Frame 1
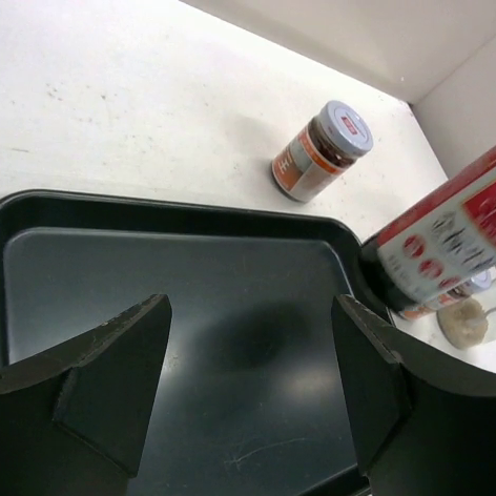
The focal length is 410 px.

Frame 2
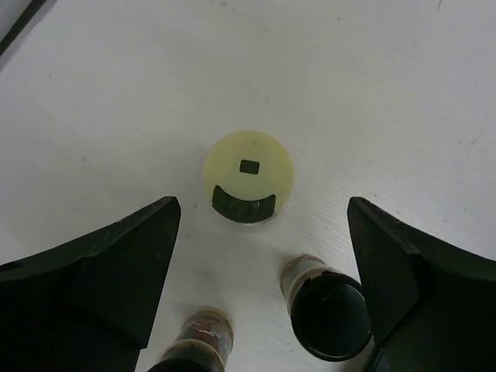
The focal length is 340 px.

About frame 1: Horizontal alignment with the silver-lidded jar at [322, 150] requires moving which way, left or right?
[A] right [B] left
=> [A] right
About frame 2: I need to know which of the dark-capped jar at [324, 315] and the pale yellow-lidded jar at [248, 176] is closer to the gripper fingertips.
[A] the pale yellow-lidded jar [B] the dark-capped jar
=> [A] the pale yellow-lidded jar
